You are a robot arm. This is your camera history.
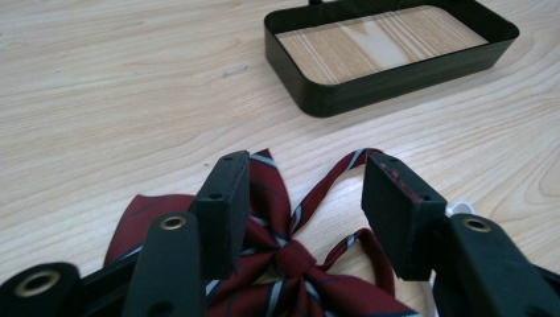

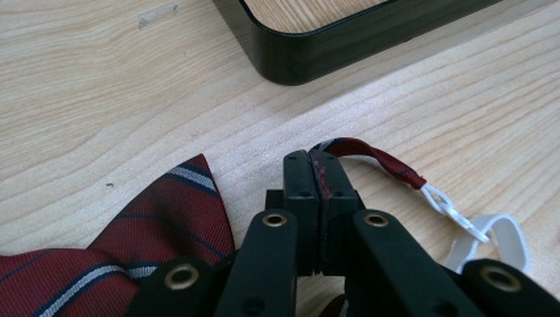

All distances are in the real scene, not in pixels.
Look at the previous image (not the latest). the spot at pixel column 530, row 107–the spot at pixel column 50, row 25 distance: 41.4 cm
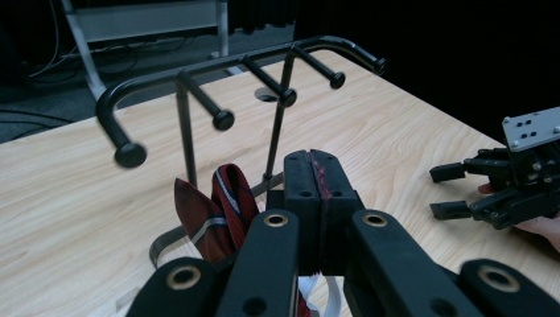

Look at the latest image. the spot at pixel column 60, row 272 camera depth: 26.0 cm
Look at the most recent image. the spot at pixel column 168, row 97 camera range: 46.7 cm
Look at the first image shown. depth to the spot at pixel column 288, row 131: 20.0 cm
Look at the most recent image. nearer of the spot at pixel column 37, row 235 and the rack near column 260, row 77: the rack near column 260, row 77
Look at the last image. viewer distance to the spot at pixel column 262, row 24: 227.9 cm
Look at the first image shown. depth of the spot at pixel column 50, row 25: 25.6 cm
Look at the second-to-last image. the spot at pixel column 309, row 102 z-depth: 13.0 cm
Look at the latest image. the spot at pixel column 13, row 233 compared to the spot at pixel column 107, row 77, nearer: the spot at pixel column 13, row 233
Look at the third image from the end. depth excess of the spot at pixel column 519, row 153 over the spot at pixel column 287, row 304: 7.0 cm
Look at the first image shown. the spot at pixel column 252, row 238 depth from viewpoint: 14.2 cm
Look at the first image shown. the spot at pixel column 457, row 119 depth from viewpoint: 21.4 cm
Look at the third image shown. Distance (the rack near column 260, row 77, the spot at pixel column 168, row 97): 33.9 cm
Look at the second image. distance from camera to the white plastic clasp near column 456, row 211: 10.8 cm
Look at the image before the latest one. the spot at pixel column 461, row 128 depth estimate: 12.7 cm
